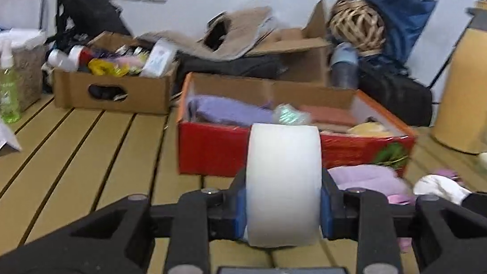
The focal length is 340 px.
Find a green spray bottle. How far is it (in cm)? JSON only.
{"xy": [9, 93], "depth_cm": 38.8}
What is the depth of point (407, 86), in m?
0.935
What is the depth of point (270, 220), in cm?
12.2
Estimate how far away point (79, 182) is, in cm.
32.0
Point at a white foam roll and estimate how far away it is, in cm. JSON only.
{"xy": [284, 183], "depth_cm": 12.6}
